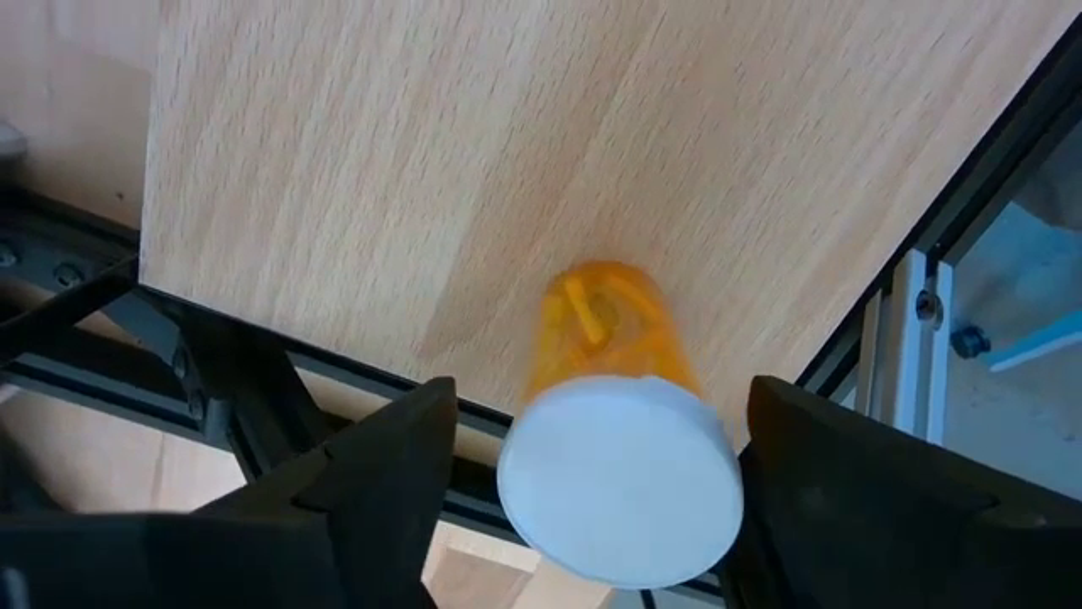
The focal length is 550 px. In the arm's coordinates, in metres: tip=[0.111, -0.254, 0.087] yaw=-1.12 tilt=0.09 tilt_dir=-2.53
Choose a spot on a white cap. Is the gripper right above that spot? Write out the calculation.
White cap: at (617, 466)
Going straight down, the gripper lands at: (596, 404)
Gap right in the image ≈ 0.001 m
Gap up in the image ≈ -0.002 m
Image right, in the arm's axes = (cos(yaw), sin(yaw)) = (cos(-1.12), sin(-1.12)) = (0.436, -0.900)
Image up, in the arm's axes = (-sin(yaw), cos(yaw)) = (0.900, 0.436)
Move = gap right · image right + gap up · image up = 0.001 · (0.436, -0.900) + (-0.002) · (0.900, 0.436) = (-0.001, -0.002) m
Goal = tip + move = (0.111, -0.254) + (-0.001, -0.002) = (0.110, -0.256) m
Distance to move = √((-0.001)² + (-0.002)²) = 0.002 m
Lined up (within 0.02 m)? 0.002 < 0.02, so yes
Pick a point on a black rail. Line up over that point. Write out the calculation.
Black rail: at (256, 362)
Going straight down, the gripper lands at: (596, 404)
Gap right in the image ≈ -0.100 m
Gap up in the image ≈ -0.024 m (measured in the arm's xy plane; from this camera angle, the point appears above the landing spot)
Image right, in the arm's axes = (cos(yaw), sin(yaw)) = (cos(-1.12), sin(-1.12)) = (0.436, -0.900)
Image up, in the arm's axes = (-sin(yaw), cos(yaw)) = (0.900, 0.436)
Move = gap right · image right + gap up · image up = -0.100 · (0.436, -0.900) + (-0.024) · (0.900, 0.436) = (-0.065, 0.080) m
Goal = tip + move = (0.111, -0.254) + (-0.065, 0.080) = (0.046, -0.174) m
Distance to move = √((-0.065)² + 0.080²) = 0.103 m
Already lined up (within 0.02 m)? 0.103 ≥ 0.02, so no
